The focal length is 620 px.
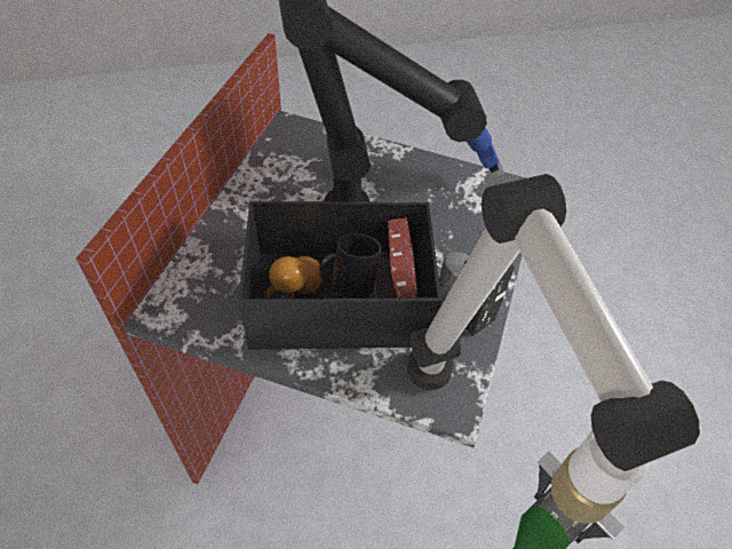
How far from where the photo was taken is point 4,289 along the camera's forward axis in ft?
8.10

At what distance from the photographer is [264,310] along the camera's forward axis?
1178 mm

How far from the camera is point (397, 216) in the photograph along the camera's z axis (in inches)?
53.34

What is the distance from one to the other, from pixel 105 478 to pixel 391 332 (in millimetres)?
1295

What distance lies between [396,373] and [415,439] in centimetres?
96.2

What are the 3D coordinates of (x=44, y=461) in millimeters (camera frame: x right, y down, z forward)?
(-1038, 604, 2063)

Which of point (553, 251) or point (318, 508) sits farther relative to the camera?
point (318, 508)

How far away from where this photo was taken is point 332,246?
142.8 centimetres

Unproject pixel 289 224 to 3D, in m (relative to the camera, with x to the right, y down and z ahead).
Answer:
(-0.166, -0.109, 1.365)

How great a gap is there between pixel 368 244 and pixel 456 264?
0.19 m

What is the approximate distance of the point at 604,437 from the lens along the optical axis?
61.9 cm

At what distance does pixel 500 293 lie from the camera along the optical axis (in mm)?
1254

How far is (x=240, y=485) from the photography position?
203.2 cm

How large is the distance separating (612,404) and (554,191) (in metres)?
0.26

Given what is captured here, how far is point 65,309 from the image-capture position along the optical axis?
2.42 m

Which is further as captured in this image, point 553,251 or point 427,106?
point 427,106

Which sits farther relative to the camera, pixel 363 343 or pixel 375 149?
pixel 375 149
